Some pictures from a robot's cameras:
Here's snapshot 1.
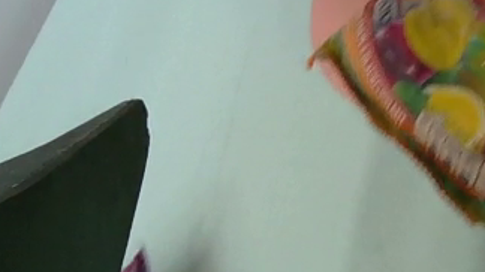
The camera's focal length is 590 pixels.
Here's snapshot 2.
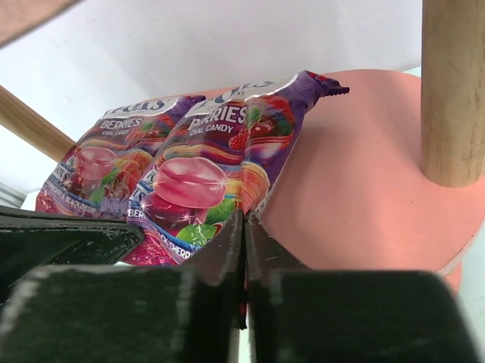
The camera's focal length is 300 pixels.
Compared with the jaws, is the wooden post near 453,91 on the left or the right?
right

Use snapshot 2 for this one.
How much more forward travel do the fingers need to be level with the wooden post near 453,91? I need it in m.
0.011 m

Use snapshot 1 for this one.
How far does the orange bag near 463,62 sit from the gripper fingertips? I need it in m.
0.084 m

